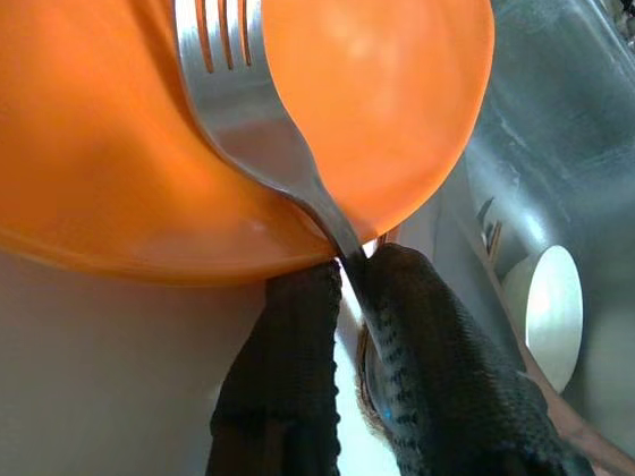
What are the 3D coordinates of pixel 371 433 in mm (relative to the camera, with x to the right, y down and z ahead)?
(14, 51, 118)

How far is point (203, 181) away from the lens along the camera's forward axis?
0.099m

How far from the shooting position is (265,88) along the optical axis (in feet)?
0.381

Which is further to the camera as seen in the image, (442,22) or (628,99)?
(628,99)

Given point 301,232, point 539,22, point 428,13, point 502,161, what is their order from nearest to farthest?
point 301,232 → point 428,13 → point 539,22 → point 502,161

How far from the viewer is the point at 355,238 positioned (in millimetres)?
101

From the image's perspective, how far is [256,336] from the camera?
0.241 ft

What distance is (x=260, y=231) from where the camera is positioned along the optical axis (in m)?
0.096

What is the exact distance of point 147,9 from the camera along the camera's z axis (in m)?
0.103

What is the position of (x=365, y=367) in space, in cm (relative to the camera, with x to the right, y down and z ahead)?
(1.2, 3.3, 11.5)

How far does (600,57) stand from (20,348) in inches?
19.26

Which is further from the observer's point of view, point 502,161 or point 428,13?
point 502,161

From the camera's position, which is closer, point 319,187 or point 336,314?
point 336,314

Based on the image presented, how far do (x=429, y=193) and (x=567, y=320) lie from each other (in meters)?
0.502

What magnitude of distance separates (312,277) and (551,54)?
0.427 m

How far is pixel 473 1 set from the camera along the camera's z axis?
17.3cm

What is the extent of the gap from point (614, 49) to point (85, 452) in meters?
0.496

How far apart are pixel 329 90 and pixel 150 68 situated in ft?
0.204

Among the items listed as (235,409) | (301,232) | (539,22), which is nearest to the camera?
(235,409)

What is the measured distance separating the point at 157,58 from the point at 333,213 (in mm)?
54

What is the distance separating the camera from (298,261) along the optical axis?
0.092m

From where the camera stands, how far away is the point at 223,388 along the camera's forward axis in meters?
0.068

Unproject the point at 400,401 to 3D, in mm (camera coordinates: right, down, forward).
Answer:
(13, 25, 70)
